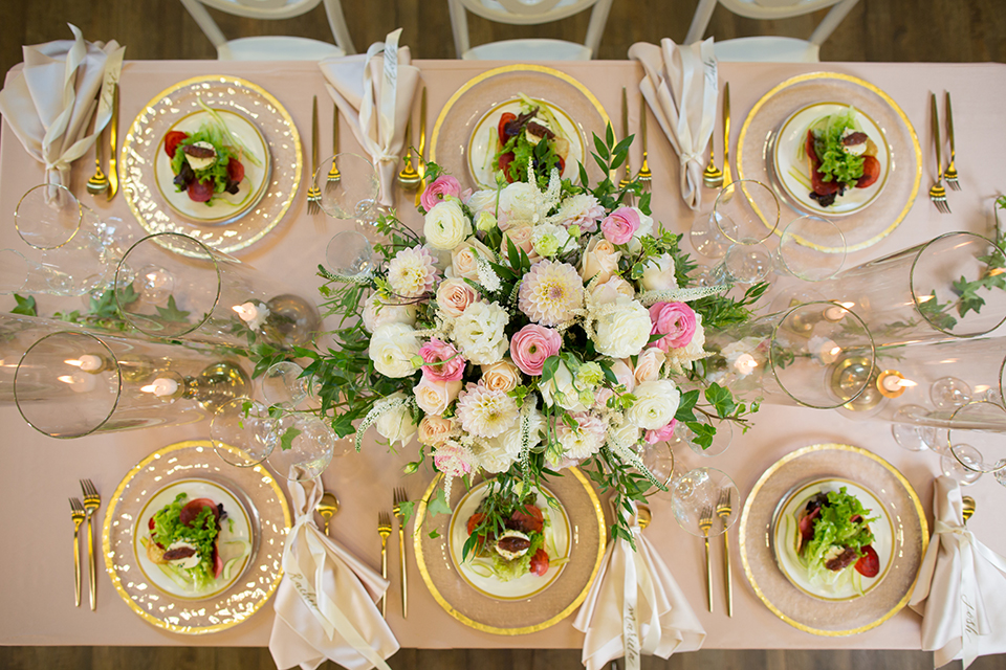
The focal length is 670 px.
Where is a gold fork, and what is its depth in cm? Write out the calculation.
Location: (89, 512)
Opposite edges: (89, 479), (93, 610)
Size in pixels = √((93 − 89)² + (610 − 479)²) = 131 px
Actual size ≈ 22.4 cm
Depth = focal length × actual size ÷ size in pixels = 670 × 22.4 ÷ 131 = 114.6 cm
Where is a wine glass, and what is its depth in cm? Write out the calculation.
Location: (351, 192)
Opposite edges: (334, 155), (373, 240)
Size in pixels = √((373 − 334)² + (240 − 155)²) = 94 px
Actual size ≈ 15.5 cm
Depth = focal length × actual size ÷ size in pixels = 670 × 15.5 ÷ 94 = 110.5 cm
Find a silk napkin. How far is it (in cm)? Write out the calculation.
Location: (375, 102)
Opposite edges: (371, 45), (388, 204)
Size in pixels = √((388 − 371)² + (204 − 45)²) = 160 px
Actual size ≈ 27.9 cm
Depth = focal length × actual size ÷ size in pixels = 670 × 27.9 ÷ 160 = 116.8 cm
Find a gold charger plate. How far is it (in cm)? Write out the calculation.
Location: (803, 601)
Opposite edges: (822, 444), (843, 634)
Size in pixels = √((843 − 822)² + (634 − 444)²) = 191 px
Actual size ≈ 32.5 cm
Depth = focal length × actual size ÷ size in pixels = 670 × 32.5 ÷ 191 = 114.0 cm
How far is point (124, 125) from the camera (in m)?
1.192
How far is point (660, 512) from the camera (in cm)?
114.8
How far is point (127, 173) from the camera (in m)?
1.178
